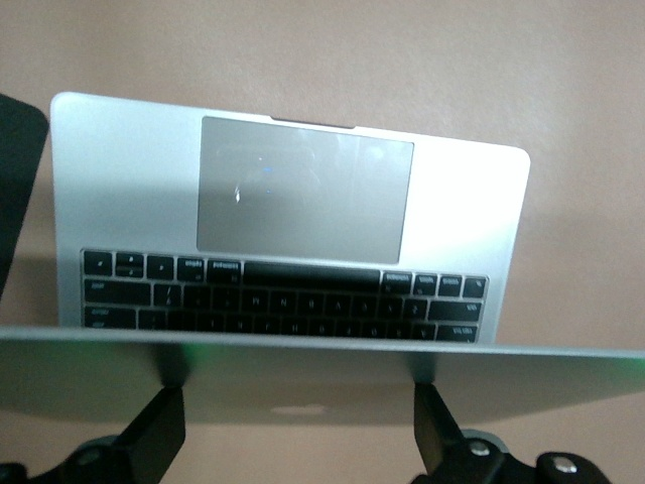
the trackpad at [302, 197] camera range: 254 millimeters
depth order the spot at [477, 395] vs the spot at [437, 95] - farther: the spot at [437, 95]
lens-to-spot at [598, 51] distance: 267 millimeters
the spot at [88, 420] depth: 270 millimeters
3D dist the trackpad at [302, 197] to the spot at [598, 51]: 227 millimeters
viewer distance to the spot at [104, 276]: 248 millimeters
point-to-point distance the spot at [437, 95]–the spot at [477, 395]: 187 millimeters
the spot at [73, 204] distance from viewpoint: 236 millimeters
